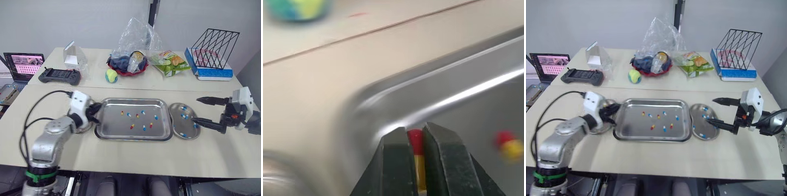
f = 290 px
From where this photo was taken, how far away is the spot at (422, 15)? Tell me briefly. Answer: Maybe 11.6 inches.
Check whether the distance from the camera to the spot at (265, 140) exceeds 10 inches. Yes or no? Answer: No.
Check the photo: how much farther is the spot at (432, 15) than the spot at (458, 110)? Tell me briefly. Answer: Looks like 3.3 inches.
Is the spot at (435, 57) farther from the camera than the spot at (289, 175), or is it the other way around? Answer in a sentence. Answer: The spot at (435, 57) is further.
